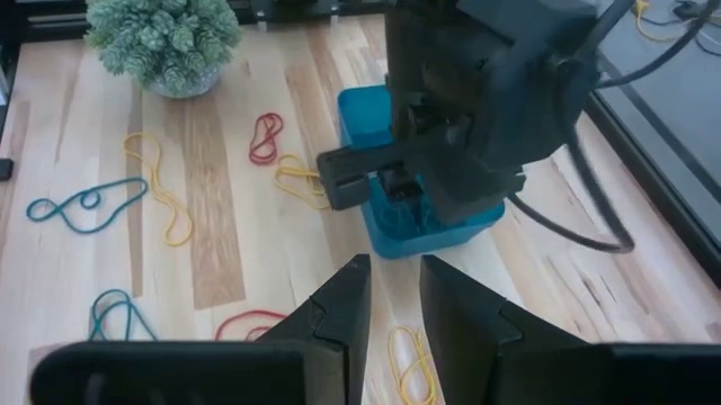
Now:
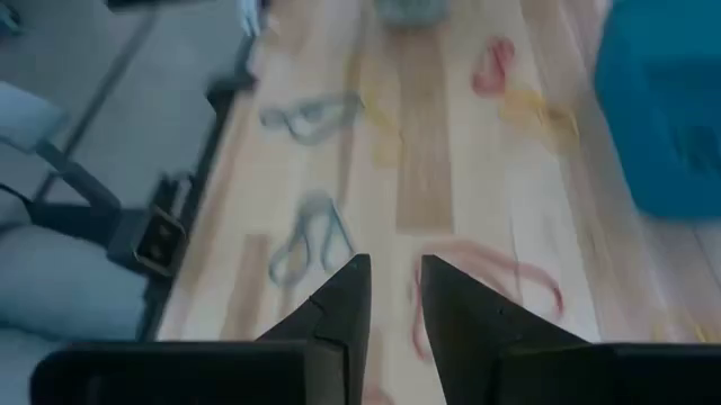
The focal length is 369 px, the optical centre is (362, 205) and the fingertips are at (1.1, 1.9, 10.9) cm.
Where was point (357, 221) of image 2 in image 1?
[155, 308]
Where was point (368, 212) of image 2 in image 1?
[166, 296]
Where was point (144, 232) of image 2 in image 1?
out of view
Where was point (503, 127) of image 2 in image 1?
[277, 195]
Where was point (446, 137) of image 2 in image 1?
[231, 210]
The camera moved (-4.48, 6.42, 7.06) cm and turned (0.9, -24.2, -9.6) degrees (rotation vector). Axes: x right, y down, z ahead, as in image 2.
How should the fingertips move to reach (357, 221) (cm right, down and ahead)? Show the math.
Match in image 1: (155, 308)
Lens distortion: small
With the camera's turn undone = (155, 308) rotated by (-0.9, 24.2, 9.6) degrees = (316, 281)
Disparity in y = 281 − 221 = 60 px
Pixels from centre = 281 − 205 = 76 px
Depth = (focal length × move down − pixels from centre × move ahead) / disparity = (369 × 6.42 − 76 × 7.06) / 60 = (2368.98 − 536.56) / 60 = 1832.42 / 60 = 30.5 cm
Right of the camera = (x − centre x) × depth / focal length = (357 − 362) × 30.5 / 369 = -0.4 cm
Down from the camera = (y − centre y) × depth / focal length = (221 − 205) × 30.5 / 369 = 1.3 cm
Offset = (right, down, depth) − fingertips = (-0.4, 1.3, 30.5) − (1.1, 1.9, 10.9) = (-1.5, -0.6, 19.6) cm
Between the fingers? no
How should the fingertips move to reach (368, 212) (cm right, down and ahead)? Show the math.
Match in image 1: (166, 296)
Lens distortion: small
With the camera's turn undone = (166, 296) rotated by (-0.9, 24.2, 9.6) degrees = (326, 273)
Disparity in y = 273 − 212 = 61 px
Pixels from centre = 273 − 205 = 68 px
Depth = (focal length × move down − pixels from centre × move ahead) / disparity = (369 × 6.42 − 68 × 7.06) / 61 = (2368.98 − 480.08) / 61 = 1888.9 / 61 = 31.0 cm
Right of the camera = (x − centre x) × depth / focal length = (368 − 362) × 31.0 / 369 = 0.5 cm
Down from the camera = (y − centre y) × depth / focal length = (212 − 205) × 31.0 / 369 = 0.6 cm
Offset = (right, down, depth) − fingertips = (0.5, 0.6, 31.0) − (1.1, 1.9, 10.9) = (-0.6, -1.3, 20.1) cm
Between the fingers? no
